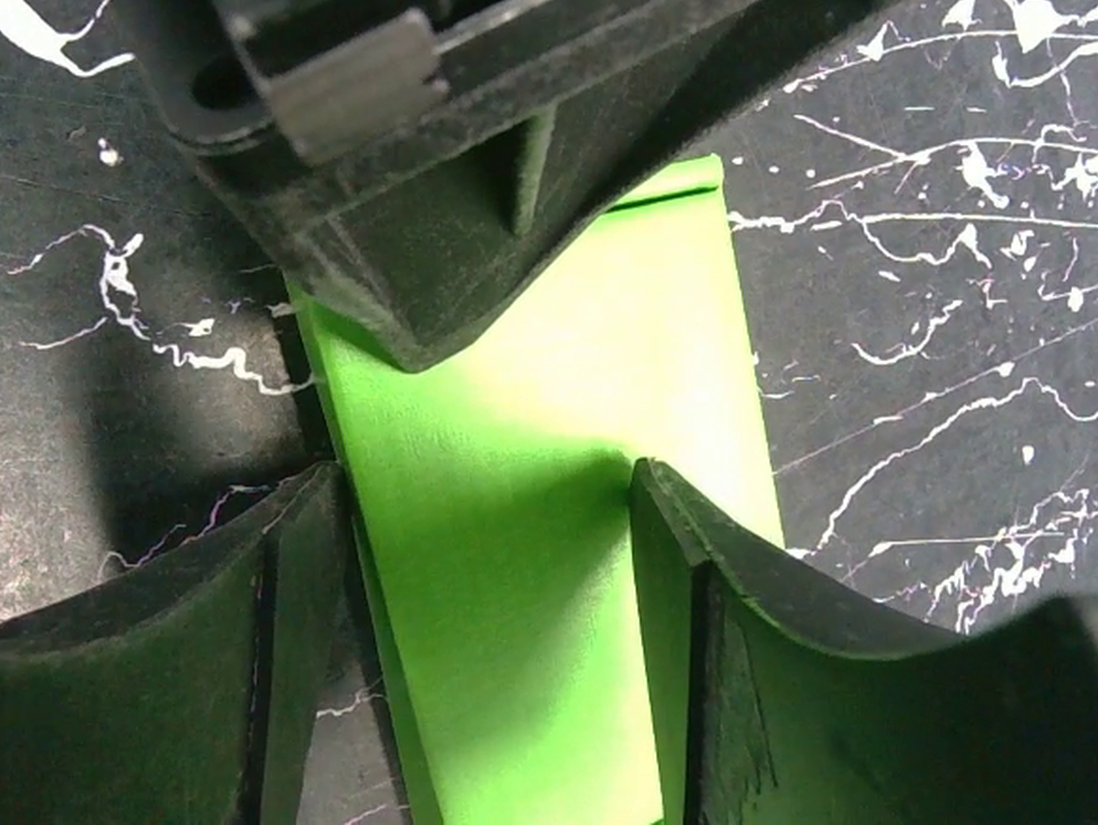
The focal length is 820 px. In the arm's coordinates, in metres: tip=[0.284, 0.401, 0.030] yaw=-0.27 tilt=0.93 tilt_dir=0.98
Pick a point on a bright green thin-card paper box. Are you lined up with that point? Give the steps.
Bright green thin-card paper box: pixel (491, 446)
Where the gripper would land if lowered vertically: (486, 477)
Error right in the picture ≈ -0.002 m
Error up in the picture ≈ 0.007 m
Picture right, in the arm's axes = (cos(yaw), sin(yaw)) = (cos(-0.27), sin(-0.27)) = (0.964, -0.267)
Picture up, in the arm's axes = (-sin(yaw), cos(yaw)) = (0.267, 0.964)
Move = error right × picture right + error up × picture up = -0.002 × (0.964, -0.267) + 0.007 × (0.267, 0.964) = (0.000, 0.007) m
New position = tip + move = (0.284, 0.401) + (0.000, 0.007) = (0.284, 0.408) m
Distance to move = √(0.000² + 0.007²) = 0.007 m
Lined up (within 0.02 m)? 0.007 < 0.02, so yes
